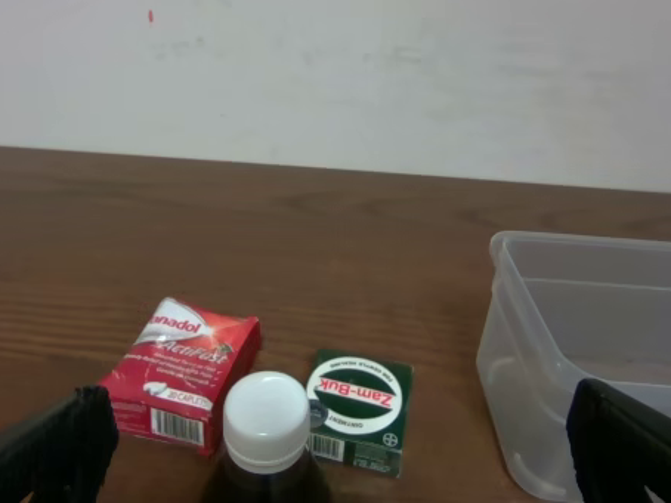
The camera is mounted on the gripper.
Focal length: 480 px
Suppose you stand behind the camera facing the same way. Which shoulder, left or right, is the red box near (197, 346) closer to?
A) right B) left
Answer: B)
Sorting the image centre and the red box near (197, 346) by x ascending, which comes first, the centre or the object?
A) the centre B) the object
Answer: B)
